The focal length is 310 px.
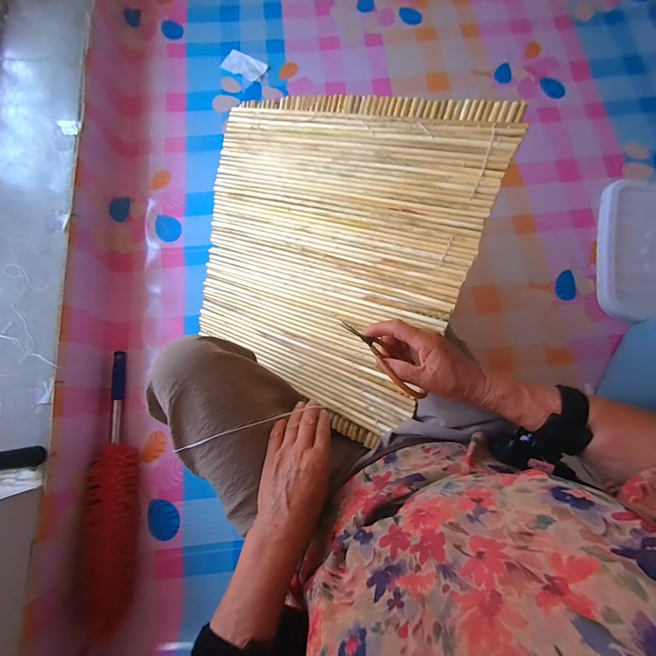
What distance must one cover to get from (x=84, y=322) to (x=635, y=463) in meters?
0.908

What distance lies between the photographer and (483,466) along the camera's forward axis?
1.058 feet

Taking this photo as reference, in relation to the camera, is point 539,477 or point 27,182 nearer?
point 539,477

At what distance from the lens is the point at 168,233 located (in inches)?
32.65

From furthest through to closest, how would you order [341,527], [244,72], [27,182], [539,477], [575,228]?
1. [244,72]
2. [575,228]
3. [27,182]
4. [341,527]
5. [539,477]

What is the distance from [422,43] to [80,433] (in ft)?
4.585

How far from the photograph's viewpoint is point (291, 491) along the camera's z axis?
31.5 centimetres

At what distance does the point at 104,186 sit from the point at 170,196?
0.149 metres

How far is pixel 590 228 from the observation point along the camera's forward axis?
31.76 inches

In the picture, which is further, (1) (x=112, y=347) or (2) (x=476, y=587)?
(1) (x=112, y=347)

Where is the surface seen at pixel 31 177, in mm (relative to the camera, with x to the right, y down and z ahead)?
(-660, -335, 682)

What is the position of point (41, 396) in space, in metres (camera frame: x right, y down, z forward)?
(-0.549, 0.131, 0.588)

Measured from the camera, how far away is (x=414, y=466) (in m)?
0.335

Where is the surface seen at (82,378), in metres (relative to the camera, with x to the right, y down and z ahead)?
(-0.523, 0.108, 0.653)

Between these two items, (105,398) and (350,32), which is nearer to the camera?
(105,398)

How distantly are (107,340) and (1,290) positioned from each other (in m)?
0.205

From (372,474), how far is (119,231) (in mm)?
871

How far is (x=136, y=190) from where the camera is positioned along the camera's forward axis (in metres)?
0.840

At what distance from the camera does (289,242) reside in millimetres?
490

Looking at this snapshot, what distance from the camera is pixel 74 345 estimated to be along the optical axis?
645mm

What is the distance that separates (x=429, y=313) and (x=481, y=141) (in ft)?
0.692

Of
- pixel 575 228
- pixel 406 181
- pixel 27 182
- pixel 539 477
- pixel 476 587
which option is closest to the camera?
pixel 476 587

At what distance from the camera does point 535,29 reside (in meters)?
0.952
